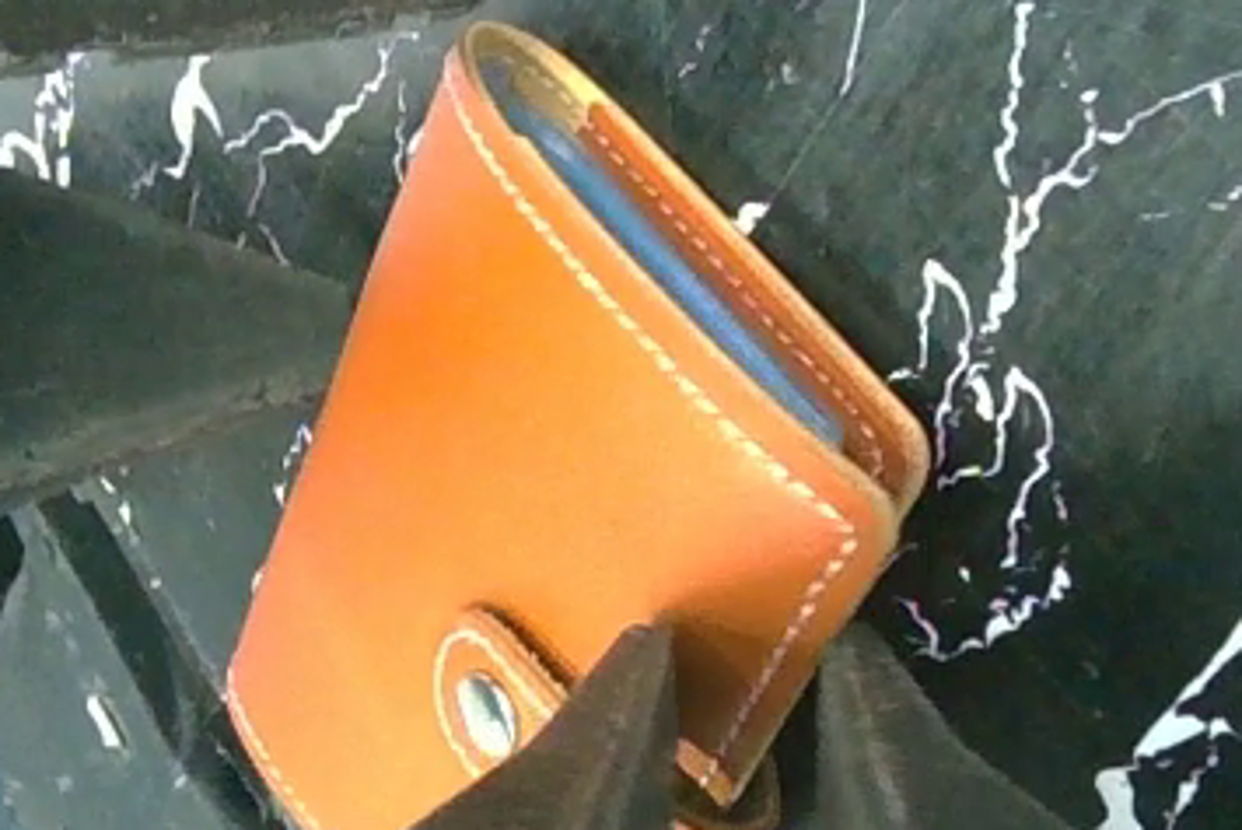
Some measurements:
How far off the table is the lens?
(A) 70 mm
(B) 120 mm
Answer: (B)
